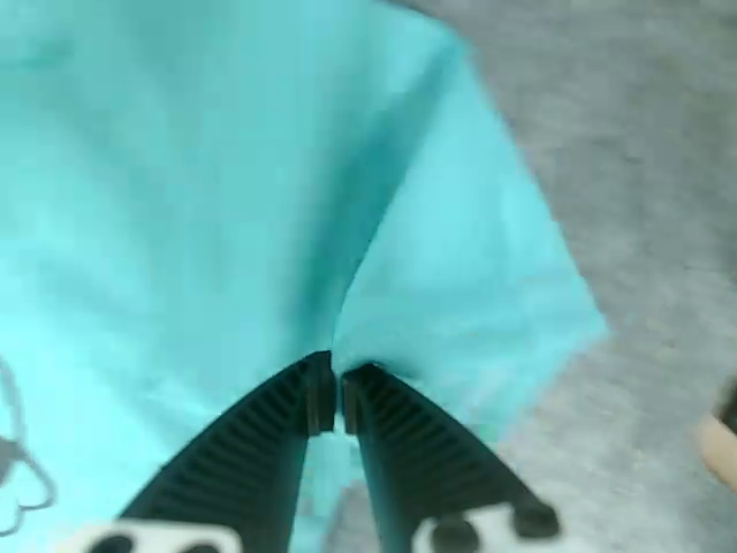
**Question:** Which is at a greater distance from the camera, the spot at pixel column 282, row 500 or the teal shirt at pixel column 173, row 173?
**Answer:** The teal shirt at pixel column 173, row 173.

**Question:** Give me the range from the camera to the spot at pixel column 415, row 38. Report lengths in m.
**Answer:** 0.123 meters.

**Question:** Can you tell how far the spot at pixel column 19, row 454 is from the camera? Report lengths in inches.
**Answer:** 6.9 inches.

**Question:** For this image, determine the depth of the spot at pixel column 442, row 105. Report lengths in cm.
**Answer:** 12.4 centimeters.

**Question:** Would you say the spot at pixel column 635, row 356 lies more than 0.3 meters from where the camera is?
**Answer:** No.

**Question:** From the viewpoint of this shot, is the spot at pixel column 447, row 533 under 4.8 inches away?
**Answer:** Yes.

